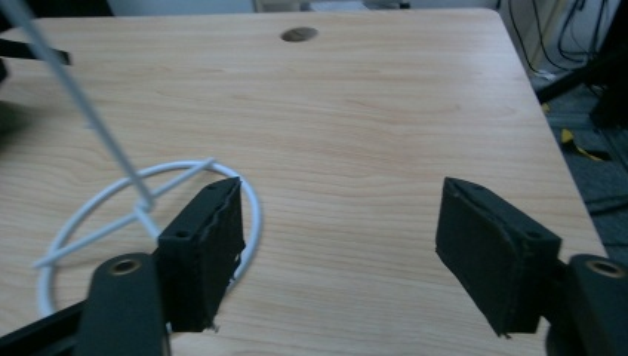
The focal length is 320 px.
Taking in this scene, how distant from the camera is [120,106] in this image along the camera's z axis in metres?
0.334

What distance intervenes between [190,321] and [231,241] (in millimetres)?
23

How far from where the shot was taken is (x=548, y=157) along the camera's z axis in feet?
0.724

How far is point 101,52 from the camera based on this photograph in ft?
1.486

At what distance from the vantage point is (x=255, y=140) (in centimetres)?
26.8

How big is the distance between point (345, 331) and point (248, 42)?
38.0 centimetres

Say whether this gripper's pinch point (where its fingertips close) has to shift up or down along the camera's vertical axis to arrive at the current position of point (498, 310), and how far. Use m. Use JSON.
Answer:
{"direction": "down", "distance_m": 0.024}

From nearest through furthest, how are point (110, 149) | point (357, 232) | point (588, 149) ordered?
point (110, 149) < point (357, 232) < point (588, 149)

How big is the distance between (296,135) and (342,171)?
58 mm

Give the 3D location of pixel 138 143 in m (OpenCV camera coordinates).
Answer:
(-0.154, -0.030, 0.283)

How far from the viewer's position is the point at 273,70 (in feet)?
1.167

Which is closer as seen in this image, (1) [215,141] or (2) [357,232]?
(2) [357,232]

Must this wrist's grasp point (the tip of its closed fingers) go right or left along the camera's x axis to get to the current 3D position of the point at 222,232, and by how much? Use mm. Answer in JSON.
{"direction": "left", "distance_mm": 32}

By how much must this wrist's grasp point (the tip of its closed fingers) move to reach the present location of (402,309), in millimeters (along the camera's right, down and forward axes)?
(35, 58, 46)

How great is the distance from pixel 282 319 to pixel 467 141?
0.182 meters

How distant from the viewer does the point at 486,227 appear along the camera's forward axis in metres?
0.076

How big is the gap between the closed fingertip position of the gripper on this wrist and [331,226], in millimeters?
89

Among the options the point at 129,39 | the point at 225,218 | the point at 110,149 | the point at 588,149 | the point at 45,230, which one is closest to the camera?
the point at 225,218

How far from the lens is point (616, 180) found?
3.416 ft

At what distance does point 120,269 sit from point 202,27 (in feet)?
1.637

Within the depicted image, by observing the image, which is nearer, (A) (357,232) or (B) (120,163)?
(B) (120,163)

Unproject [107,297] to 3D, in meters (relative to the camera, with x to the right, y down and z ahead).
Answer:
(-0.037, 0.021, 0.057)

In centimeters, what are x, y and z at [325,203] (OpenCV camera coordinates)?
(0.8, 1.7, 21.1)

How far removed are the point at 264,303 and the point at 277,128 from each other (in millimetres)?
153

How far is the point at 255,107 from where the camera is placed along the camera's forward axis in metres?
0.305

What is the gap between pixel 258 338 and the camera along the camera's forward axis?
0.510 feet

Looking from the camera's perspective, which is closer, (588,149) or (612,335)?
(612,335)
